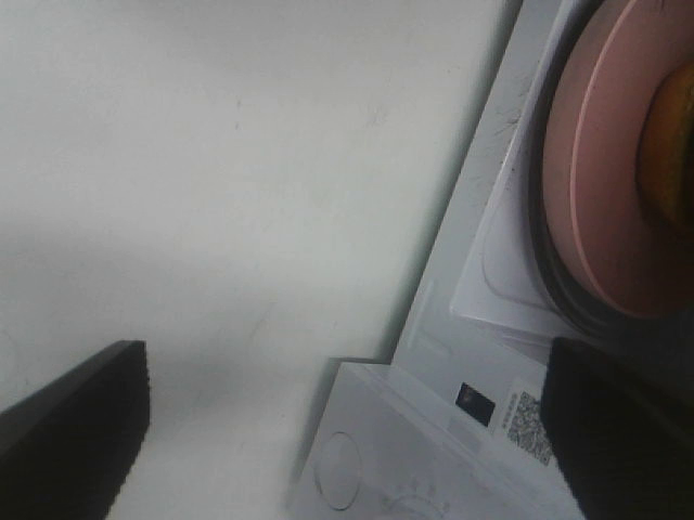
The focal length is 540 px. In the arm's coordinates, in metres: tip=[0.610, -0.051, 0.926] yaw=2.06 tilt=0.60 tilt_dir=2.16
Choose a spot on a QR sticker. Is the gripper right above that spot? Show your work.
QR sticker: at (528, 420)
Where the gripper would land: (147, 224)
Gap right in the picture ≈ 0.092 m
Gap up in the picture ≈ -0.058 m
Picture right, in the arm's axes = (cos(yaw), sin(yaw)) = (cos(2.06), sin(2.06)) = (-0.470, 0.883)
Picture up, in the arm's axes = (-sin(yaw), cos(yaw)) = (-0.883, -0.470)
Move = gap right · picture right + gap up · picture up = 0.092 · (-0.470, 0.883) + (-0.058) · (-0.883, -0.470) = (0.008, 0.108) m
Target = tip + move = (0.610, -0.051) + (0.008, 0.108) = (0.618, 0.057) m
Distance to move = √(0.008² + 0.108²) = 0.108 m
Lined up (within 0.02 m)? 0.108 ≥ 0.02, so no
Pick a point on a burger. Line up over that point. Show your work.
Burger: at (670, 129)
Where the gripper would land: (147, 224)
Gap right in the picture ≈ 0.267 m
Gap up in the picture ≈ 0.033 m
Picture right, in the arm's axes = (cos(yaw), sin(yaw)) = (cos(2.06), sin(2.06)) = (-0.470, 0.883)
Picture up, in the arm's axes = (-sin(yaw), cos(yaw)) = (-0.883, -0.470)
Move = gap right · picture right + gap up · picture up = 0.267 · (-0.470, 0.883) + 0.033 · (-0.883, -0.470) = (-0.155, 0.220) m
Target = tip + move = (0.610, -0.051) + (-0.155, 0.220) = (0.455, 0.169) m
Distance to move = √((-0.155)² + 0.220²) = 0.269 m
Lined up to begin with (within 0.02 m)? 0.269 ≥ 0.02, so no
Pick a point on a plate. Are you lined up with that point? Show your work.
Plate: at (608, 184)
Where the gripper would land: (147, 224)
Gap right in the picture ≈ 0.241 m
Gap up in the picture ≈ 0.002 m
Picture right, in the arm's axes = (cos(yaw), sin(yaw)) = (cos(2.06), sin(2.06)) = (-0.470, 0.883)
Picture up, in the arm's axes = (-sin(yaw), cos(yaw)) = (-0.883, -0.470)
Move = gap right · picture right + gap up · picture up = 0.241 · (-0.470, 0.883) + 0.002 · (-0.883, -0.470) = (-0.115, 0.212) m
Target = tip + move = (0.610, -0.051) + (-0.115, 0.212) = (0.495, 0.161) m
Distance to move = √((-0.115)² + 0.212²) = 0.241 m
Lined up (within 0.02 m)? 0.241 ≥ 0.02, so no
